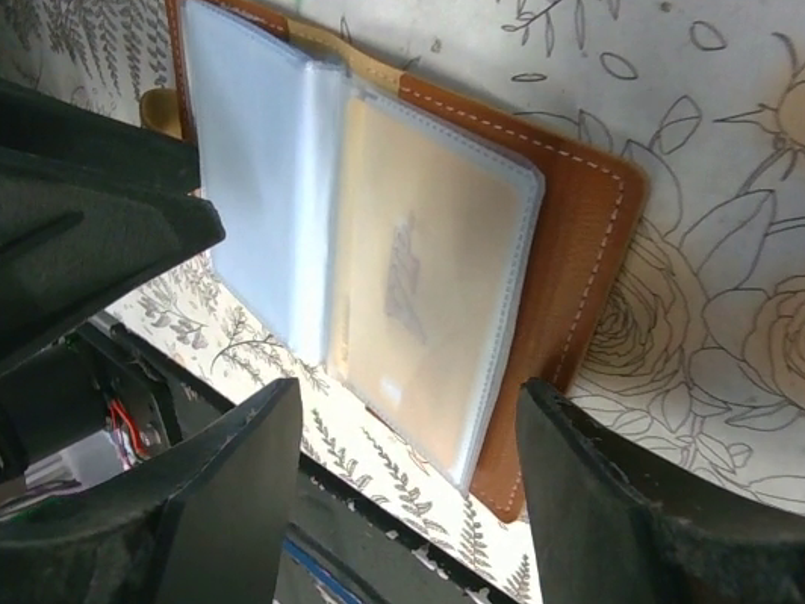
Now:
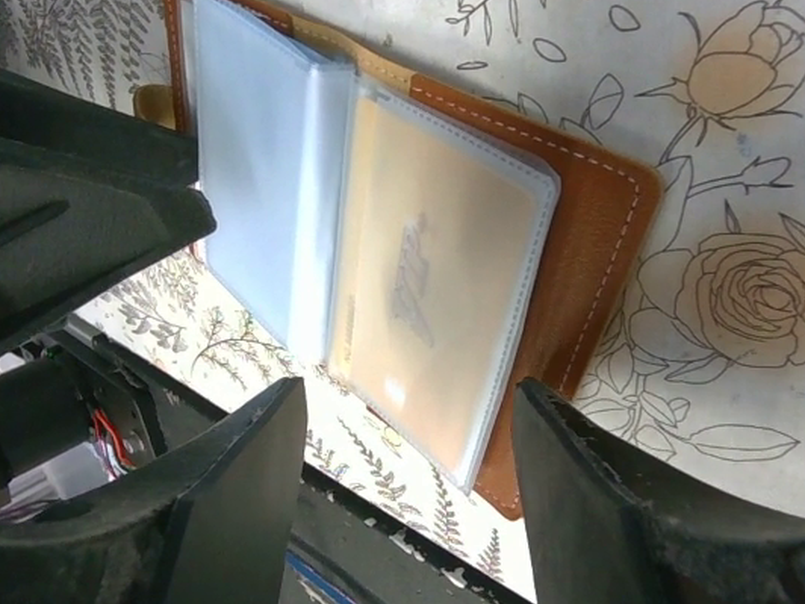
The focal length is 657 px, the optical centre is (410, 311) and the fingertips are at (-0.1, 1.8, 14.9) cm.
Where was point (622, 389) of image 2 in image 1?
[676, 429]
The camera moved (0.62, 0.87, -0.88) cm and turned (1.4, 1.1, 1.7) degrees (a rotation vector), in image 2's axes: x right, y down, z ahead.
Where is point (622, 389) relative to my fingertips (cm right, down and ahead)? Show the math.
Match in image 1: (676, 429)
Lens distortion: small
Corrected for the turn = (676, 429) rotated by (-1.4, -1.1, -1.7) degrees = (666, 437)
Shift in y = 437 - 389 = 48 px
Pixels from centre = 437 - 311 = 126 px
Depth = (focal length · move down - pixels from centre · move ahead) / shift = (657 · 0.87 - 126 · (-0.88)) / 48 = (571.59 - (-110.88)) / 48 = 682.47 / 48 = 14.2 cm
Right of the camera = (x - centre x) · depth / focal length = (622 - 410) · 14.2 / 657 = 4.6 cm
Down from the camera = (y - centre y) · depth / focal length = (389 - 311) · 14.2 / 657 = 1.7 cm
Offset = (right, down, depth) - fingertips = (4.6, 1.7, 14.2) - (-0.1, 1.8, 14.9) = (4.7, -0.1, -0.7) cm
Would closing now pinch that exact spot? maybe
